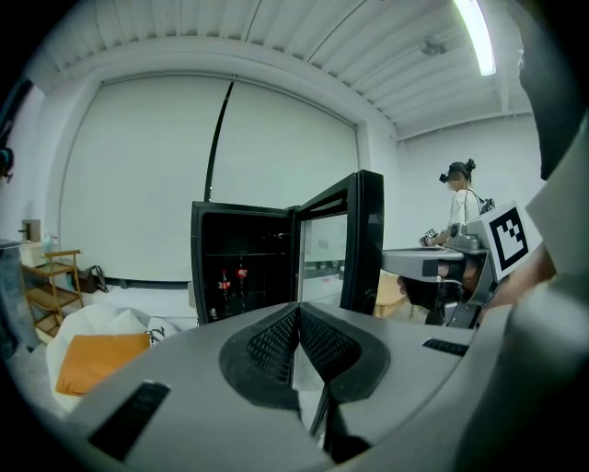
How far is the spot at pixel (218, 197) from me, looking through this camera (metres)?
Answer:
1.07 meters.
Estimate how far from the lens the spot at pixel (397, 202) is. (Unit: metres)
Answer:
1.95 meters.
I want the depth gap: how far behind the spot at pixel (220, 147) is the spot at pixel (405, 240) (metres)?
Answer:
1.10 meters.
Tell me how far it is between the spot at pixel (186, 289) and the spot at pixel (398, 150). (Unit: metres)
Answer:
3.71 meters.
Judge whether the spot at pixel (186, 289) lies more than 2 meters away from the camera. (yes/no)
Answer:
No.
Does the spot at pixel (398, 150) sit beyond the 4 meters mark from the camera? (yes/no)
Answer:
No.
